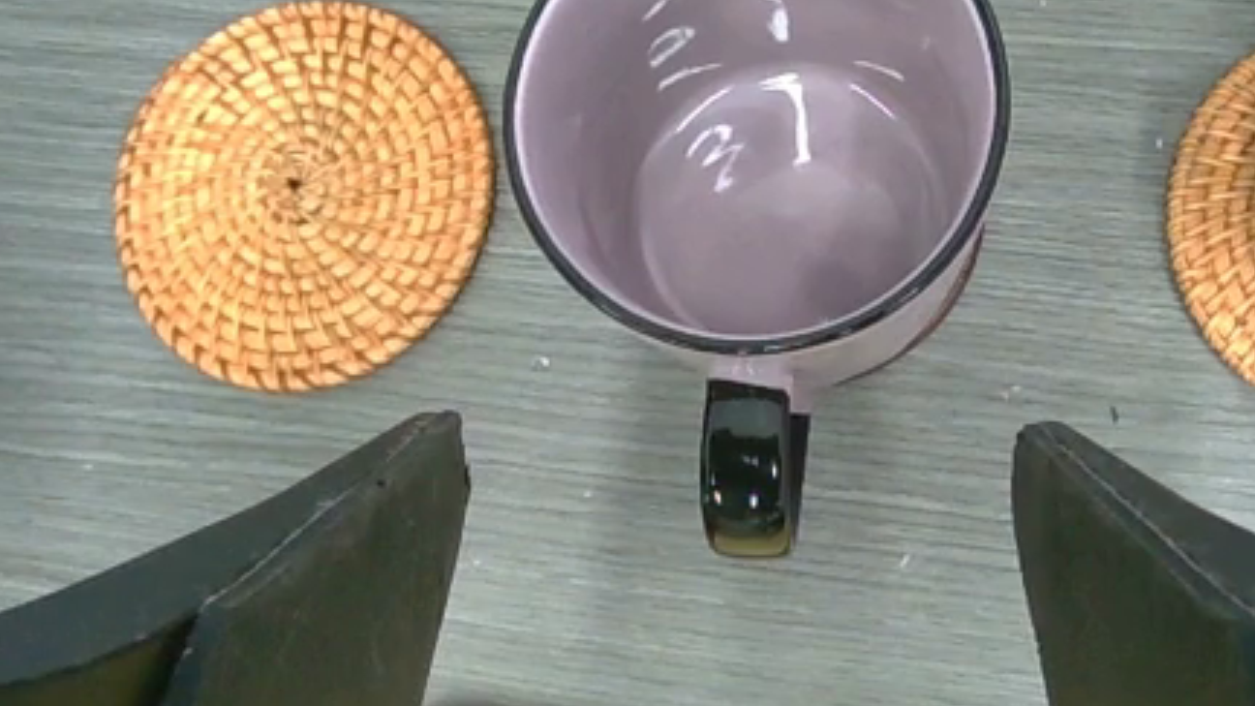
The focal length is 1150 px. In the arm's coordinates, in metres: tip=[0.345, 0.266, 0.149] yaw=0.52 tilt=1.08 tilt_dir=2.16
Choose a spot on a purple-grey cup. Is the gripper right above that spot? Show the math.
Purple-grey cup: at (756, 103)
Where the gripper would land: (777, 466)
Error right in the image ~ -0.013 m
Error up in the image ~ 0.095 m
Image right, in the arm's axes = (cos(yaw), sin(yaw)) = (cos(0.52), sin(0.52)) = (0.868, 0.497)
Image up, in the arm's axes = (-sin(yaw), cos(yaw)) = (-0.497, 0.868)
Move = error right * image right + error up * image up = -0.013 * (0.868, 0.497) + 0.095 * (-0.497, 0.868) = (-0.058, 0.076) m
Target = tip + move = (0.345, 0.266) + (-0.058, 0.076) = (0.287, 0.342) m
Distance to move = sqrt((-0.058)**2 + 0.076**2) = 0.096 m
Lined up (within 0.02 m)? 0.096 >= 0.02, so no
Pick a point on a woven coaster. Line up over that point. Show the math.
Woven coaster: at (306, 184)
Where the gripper would land: (777, 466)
Error right in the image ~ -0.135 m
Error up in the image ~ 0.081 m
Image right, in the arm's axes = (cos(yaw), sin(yaw)) = (cos(0.52), sin(0.52)) = (0.868, 0.497)
Image up, in the arm's axes = (-sin(yaw), cos(yaw)) = (-0.497, 0.868)
Move = error right * image right + error up * image up = -0.135 * (0.868, 0.497) + 0.081 * (-0.497, 0.868) = (-0.157, 0.003) m
Target = tip + move = (0.345, 0.266) + (-0.157, 0.003) = (0.188, 0.269) m
Distance to move = sqrt((-0.157)**2 + 0.003**2) = 0.157 m
Already lined up (within 0.02 m)? 0.157 >= 0.02, so no
